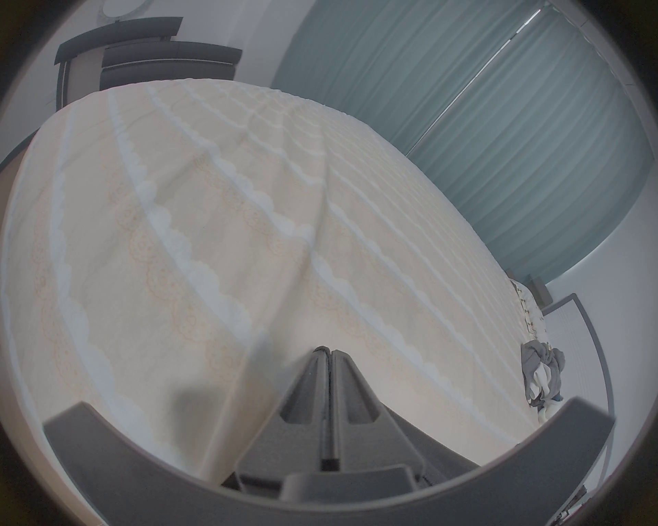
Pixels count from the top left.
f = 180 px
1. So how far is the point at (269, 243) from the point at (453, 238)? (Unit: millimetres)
492 mm
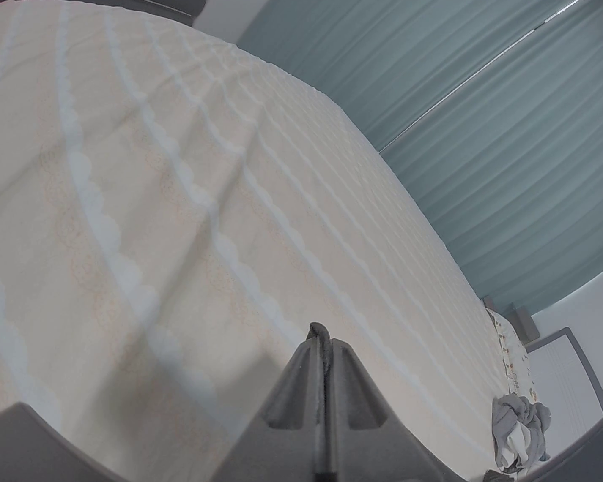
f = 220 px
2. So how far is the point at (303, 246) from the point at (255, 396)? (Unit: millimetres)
146 mm
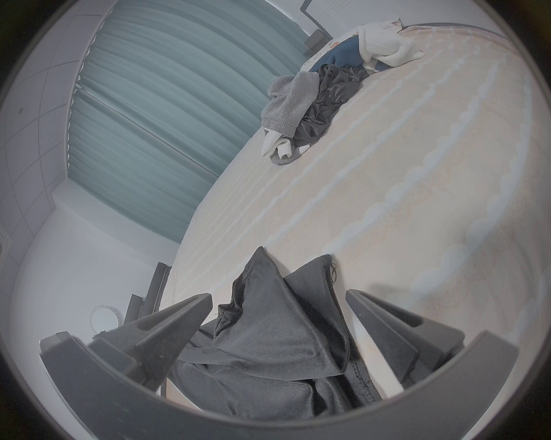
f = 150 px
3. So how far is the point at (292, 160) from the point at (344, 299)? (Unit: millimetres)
286 mm
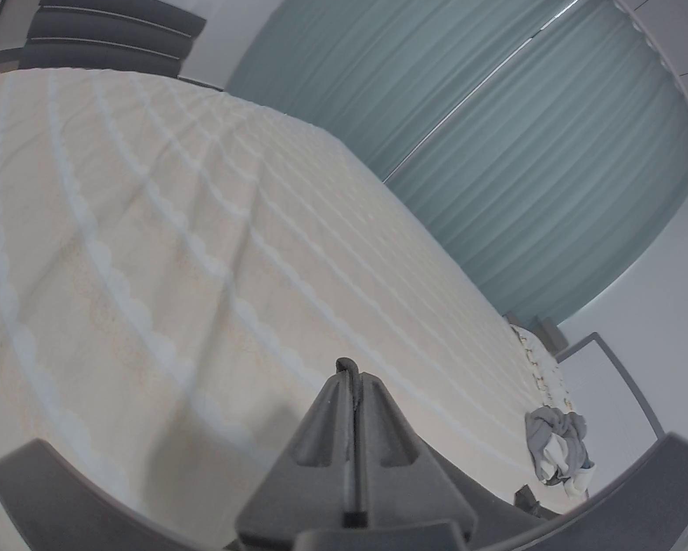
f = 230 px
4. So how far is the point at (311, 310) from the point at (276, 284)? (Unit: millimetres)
46 mm
